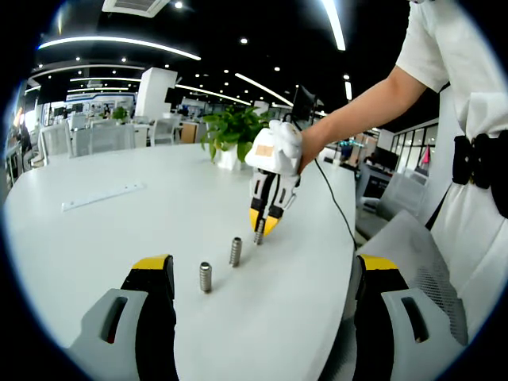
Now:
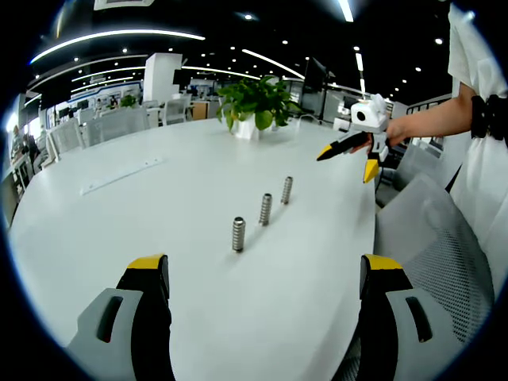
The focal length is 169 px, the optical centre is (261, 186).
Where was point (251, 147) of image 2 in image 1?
[232, 178]
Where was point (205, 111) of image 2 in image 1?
[193, 133]
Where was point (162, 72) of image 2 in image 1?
[156, 88]
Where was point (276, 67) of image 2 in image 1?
[266, 93]
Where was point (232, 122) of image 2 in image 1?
[215, 151]
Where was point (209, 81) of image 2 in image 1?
[200, 102]
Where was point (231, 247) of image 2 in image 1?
[199, 288]
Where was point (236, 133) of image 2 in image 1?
[218, 163]
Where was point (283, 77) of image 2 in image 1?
[273, 104]
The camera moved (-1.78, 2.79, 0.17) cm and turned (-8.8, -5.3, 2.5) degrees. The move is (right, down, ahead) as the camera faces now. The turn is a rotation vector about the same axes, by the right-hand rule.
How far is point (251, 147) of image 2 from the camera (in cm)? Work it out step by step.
Same point in image 1: (232, 178)
Lens distortion: small
With the camera's turn undone = (232, 178) rotated by (8.8, 5.3, -2.5) degrees = (247, 153)
Parallax in y = 153 - 147 = 6 px, too small to triangulate
Estimated depth: about 65.7 cm
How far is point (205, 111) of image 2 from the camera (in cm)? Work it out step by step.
Same point in image 1: (193, 133)
Lens distortion: too large to triangulate
Estimated depth: about 407.2 cm
